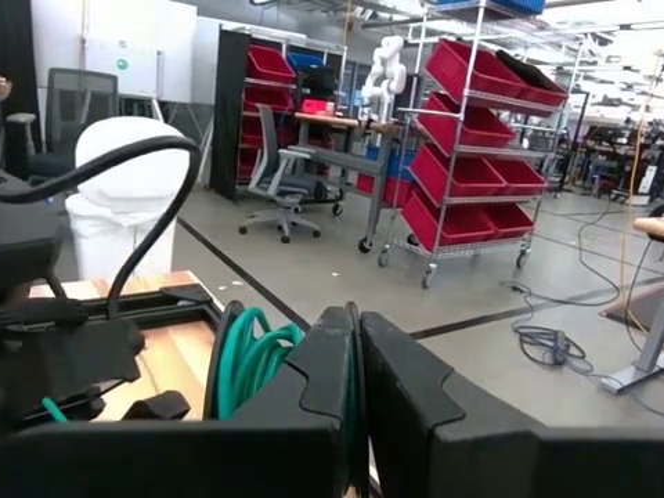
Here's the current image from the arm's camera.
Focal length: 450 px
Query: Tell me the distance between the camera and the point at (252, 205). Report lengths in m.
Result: 4.42 metres
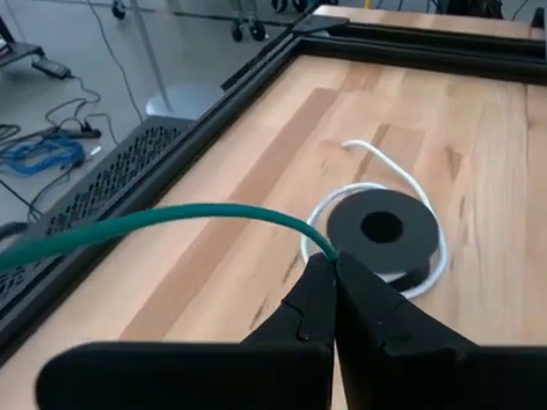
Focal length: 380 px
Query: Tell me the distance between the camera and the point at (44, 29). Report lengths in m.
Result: 2.85 metres
